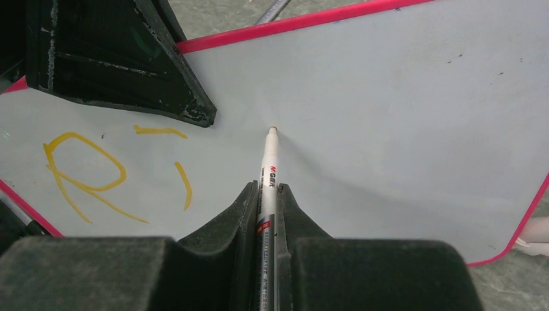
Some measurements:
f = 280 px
How do the spot at (x=161, y=59) and the spot at (x=77, y=25) compare, which is closer to the camera? Answer in a sentence.

Between the spot at (x=161, y=59) and the spot at (x=77, y=25), the one closer to the camera is the spot at (x=77, y=25).

I'd like to know the distance between the spot at (x=53, y=224) and the spot at (x=77, y=25). Answer in a sentence.

The distance from the spot at (x=53, y=224) to the spot at (x=77, y=25) is 0.176 m.

Estimate how far from the lens the spot at (x=382, y=138) is. Answer in a sentence.

The camera sees the spot at (x=382, y=138) at a depth of 0.197 m.

